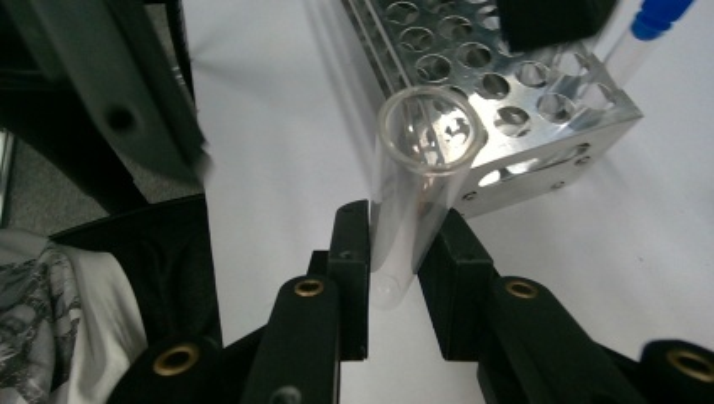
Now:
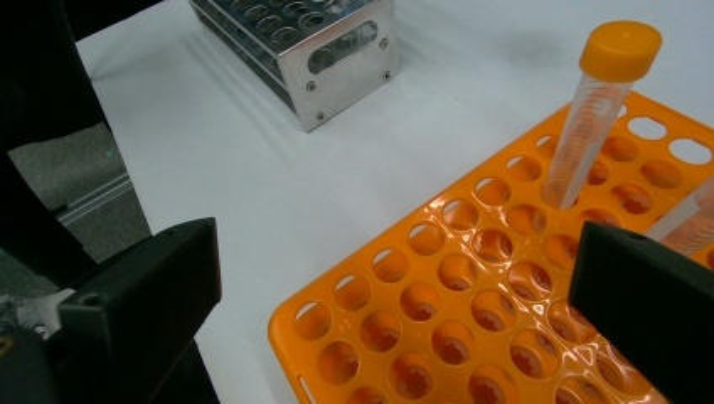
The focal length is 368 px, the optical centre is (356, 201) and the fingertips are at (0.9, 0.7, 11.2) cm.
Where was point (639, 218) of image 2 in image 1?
out of view
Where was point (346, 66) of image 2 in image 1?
[522, 180]
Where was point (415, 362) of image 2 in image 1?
out of view
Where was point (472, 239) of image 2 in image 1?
out of view
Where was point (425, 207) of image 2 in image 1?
out of view
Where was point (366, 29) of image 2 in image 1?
[574, 149]
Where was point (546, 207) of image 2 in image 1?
out of view
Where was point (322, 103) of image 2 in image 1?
[469, 208]
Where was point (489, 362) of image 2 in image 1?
out of view
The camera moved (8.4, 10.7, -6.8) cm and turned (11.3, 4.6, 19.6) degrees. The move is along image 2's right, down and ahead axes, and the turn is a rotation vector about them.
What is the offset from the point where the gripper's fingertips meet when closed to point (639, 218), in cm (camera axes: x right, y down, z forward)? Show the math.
In image 1: out of view, so can't triangulate
Depth by eye ≈ 16.9 cm
Right of the camera = (x − centre x) × depth ÷ focal length = (639 − 356) × 16.9 ÷ 368 = 13.0 cm
Down from the camera = (y − centre y) × depth ÷ focal length = (218 − 201) × 16.9 ÷ 368 = 0.8 cm
From the fingertips = (right, down, depth) − fingertips = (13.0, 0.8, 16.9) − (0.9, 0.7, 11.2) = (12.1, 0.1, 5.7) cm
If I closed now, would that point be between the fingertips? no
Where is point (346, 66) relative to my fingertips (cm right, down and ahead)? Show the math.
In image 1: (522, 180)
Lens distortion: small
Corrected for the turn = (522, 180) rotated by (-11.3, -4.6, -19.6) degrees = (483, 203)
Parallax in x = 483 − 346 = 137 px
Pixels from centre = 483 − 356 = 127 px
Depth = (focal length × move right − pixels from centre × move ahead) ÷ parallax = (368 × 8.4 − 127 × (-6.8)) ÷ 137 = (3091.2 − (-863.6)) ÷ 137 = 3954.8 ÷ 137 = 28.9 cm
Right of the camera = (x − centre x) × depth ÷ focal length = (346 − 356) × 28.9 ÷ 368 = -0.8 cm
Down from the camera = (y − centre y) × depth ÷ focal length = (66 − 201) × 28.9 ÷ 368 = -10.6 cm
From the fingertips = (right, down, depth) − fingertips = (-0.8, -10.6, 28.9) − (0.9, 0.7, 11.2) = (-1.7, -11.3, 17.7) cm
If I closed now, would that point be between the fingertips? no
